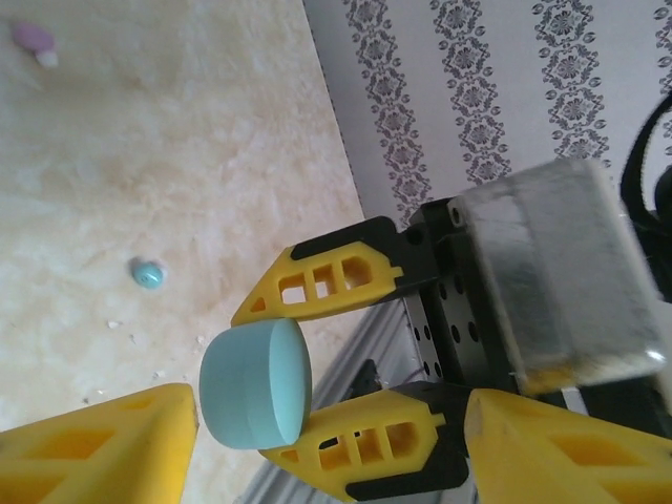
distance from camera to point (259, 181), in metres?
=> It's 0.462 metres away.
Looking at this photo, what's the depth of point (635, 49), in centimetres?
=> 55.1 centimetres, roughly.
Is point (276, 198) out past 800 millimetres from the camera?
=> no
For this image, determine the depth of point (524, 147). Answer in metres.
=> Roughly 0.644 metres.
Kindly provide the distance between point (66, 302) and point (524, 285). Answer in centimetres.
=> Estimated: 27.3 centimetres.
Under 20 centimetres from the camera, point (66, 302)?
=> no
